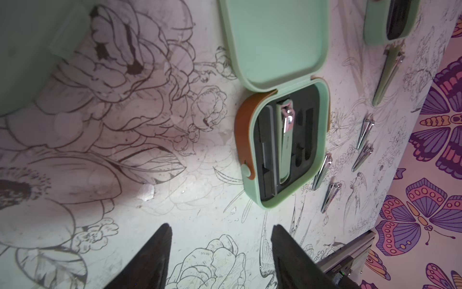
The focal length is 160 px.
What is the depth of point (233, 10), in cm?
10.6
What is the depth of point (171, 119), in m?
0.110
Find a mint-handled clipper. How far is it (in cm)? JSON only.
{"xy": [286, 119], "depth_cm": 14.2}
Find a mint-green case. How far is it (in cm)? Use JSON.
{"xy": [276, 33], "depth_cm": 12.7}
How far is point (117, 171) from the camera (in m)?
0.101
